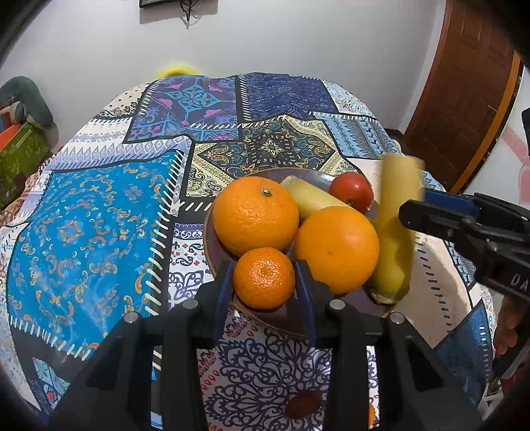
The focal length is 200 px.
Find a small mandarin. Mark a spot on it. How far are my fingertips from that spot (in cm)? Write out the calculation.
Where the fingertips would meet: at (265, 267), depth ~ 13.1 cm
Small mandarin: at (263, 277), depth ~ 10.4 cm
Ahead = object depth - fingertip depth = 10.4 - 13.1 = -2.7 cm
Right of the fingertips ~ -0.1 cm
Down from the fingertips ~ -0.1 cm
Straight-line distance = sqrt(ahead**2 + right**2 + down**2) = sqrt((-2.7)**2 + (-0.1)**2 + (-0.1)**2) = 2.7 cm
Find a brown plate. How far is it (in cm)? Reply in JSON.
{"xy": [212, 252], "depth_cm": 14.9}
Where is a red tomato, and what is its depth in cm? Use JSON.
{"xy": [353, 192], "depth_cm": 18.6}
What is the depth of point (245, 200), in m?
0.139
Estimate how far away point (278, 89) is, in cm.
39.5
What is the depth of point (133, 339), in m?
0.051
